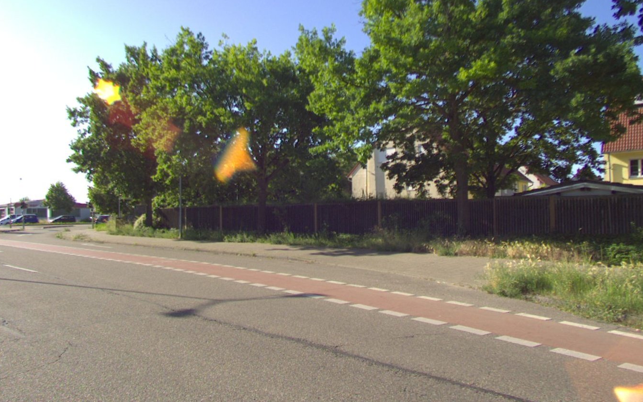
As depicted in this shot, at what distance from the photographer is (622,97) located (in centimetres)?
1433

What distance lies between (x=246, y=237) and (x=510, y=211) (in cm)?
1327

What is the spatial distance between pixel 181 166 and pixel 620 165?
27.0 m

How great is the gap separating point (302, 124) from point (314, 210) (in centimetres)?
445

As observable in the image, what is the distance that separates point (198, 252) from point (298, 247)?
4.46m

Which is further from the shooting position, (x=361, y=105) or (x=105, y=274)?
(x=361, y=105)

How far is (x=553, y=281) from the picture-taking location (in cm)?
970

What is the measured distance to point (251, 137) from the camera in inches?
906

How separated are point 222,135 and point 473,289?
49.4 ft

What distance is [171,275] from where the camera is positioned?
12.1 metres

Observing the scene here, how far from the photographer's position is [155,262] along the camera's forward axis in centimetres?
1602

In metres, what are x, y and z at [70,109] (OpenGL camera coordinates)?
(-17.46, 6.17, -32.35)

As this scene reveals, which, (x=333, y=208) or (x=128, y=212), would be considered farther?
(x=128, y=212)

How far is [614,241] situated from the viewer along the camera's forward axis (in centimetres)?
1562

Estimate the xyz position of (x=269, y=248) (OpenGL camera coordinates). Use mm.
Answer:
(-2309, -2061, -21007)

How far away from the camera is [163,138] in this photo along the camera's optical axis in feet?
88.2

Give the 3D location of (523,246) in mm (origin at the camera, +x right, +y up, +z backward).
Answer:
(6290, -1374, -15306)

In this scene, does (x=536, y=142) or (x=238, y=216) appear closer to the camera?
(x=536, y=142)

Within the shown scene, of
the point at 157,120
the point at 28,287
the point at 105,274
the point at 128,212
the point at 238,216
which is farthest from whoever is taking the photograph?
the point at 128,212

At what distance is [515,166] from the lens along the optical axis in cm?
2308

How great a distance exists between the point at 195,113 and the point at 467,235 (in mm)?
14267

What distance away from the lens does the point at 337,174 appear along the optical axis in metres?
22.8

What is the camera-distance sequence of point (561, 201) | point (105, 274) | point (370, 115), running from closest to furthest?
point (105, 274)
point (370, 115)
point (561, 201)
